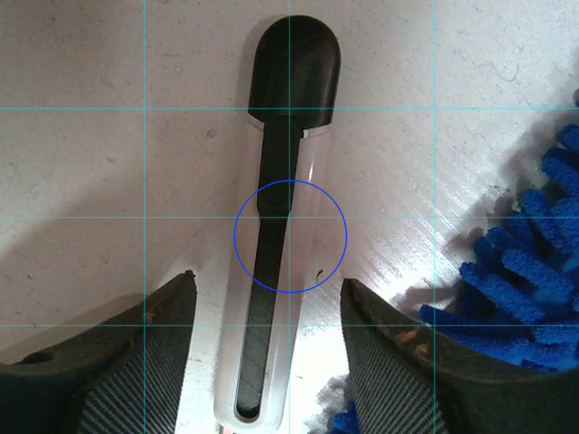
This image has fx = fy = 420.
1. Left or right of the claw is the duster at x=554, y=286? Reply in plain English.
Measured against the claw, the duster at x=554, y=286 lies right.
